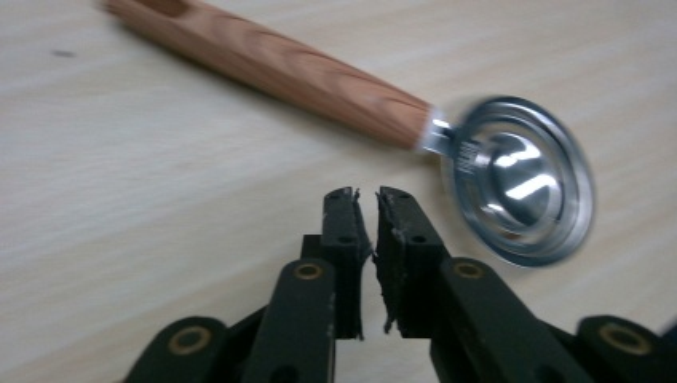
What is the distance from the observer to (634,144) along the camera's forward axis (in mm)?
200

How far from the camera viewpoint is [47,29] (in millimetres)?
131

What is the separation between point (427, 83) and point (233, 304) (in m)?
0.133

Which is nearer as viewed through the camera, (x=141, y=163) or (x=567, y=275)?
(x=141, y=163)

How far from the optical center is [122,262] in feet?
0.421

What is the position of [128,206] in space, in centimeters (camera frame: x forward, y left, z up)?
(13.2, 8.0, -0.6)

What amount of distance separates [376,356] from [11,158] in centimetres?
15.9

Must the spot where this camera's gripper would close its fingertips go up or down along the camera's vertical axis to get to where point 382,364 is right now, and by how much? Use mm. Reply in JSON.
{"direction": "down", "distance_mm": 66}

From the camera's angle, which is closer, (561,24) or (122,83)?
(122,83)

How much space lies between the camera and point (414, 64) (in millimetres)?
169

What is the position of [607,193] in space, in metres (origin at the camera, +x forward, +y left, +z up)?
(0.189, -0.148, -0.001)

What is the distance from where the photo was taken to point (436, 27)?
177mm

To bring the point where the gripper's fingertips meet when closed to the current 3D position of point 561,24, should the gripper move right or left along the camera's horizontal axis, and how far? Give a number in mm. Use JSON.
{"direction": "right", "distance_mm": 119}

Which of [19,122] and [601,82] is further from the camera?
[601,82]

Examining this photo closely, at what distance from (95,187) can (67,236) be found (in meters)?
0.020

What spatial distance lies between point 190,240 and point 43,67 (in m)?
0.086

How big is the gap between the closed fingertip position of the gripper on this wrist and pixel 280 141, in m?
0.060

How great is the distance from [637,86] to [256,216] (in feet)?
0.772

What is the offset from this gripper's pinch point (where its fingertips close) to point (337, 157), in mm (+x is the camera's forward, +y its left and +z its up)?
(44, 10, 23)

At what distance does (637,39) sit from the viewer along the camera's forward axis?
214 millimetres

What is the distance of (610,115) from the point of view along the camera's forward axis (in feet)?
0.652

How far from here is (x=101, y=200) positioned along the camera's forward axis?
0.130 metres

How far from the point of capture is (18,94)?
12.8 cm

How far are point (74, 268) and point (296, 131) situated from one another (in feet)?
0.324

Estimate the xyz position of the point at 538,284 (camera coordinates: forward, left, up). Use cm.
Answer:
(16.8, -9.8, -4.5)
